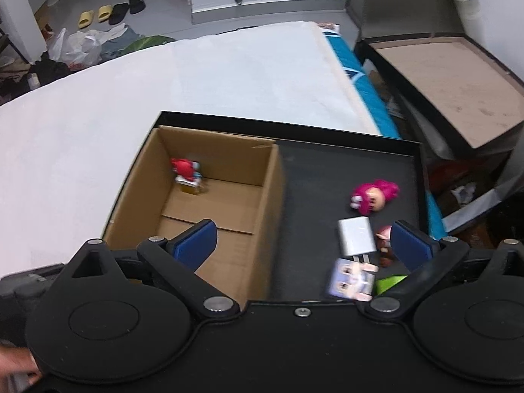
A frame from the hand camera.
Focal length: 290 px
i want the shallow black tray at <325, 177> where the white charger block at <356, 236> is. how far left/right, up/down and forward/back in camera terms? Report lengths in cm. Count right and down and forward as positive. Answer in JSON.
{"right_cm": 3.3, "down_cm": 6.7, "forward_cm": -6.7}
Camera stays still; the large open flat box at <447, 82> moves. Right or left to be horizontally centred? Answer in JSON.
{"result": "left"}
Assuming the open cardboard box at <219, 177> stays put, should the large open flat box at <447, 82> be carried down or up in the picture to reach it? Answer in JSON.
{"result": "down"}
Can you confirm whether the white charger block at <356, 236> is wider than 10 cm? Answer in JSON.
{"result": false}
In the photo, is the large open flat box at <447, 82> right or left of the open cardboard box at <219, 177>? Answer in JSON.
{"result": "right"}
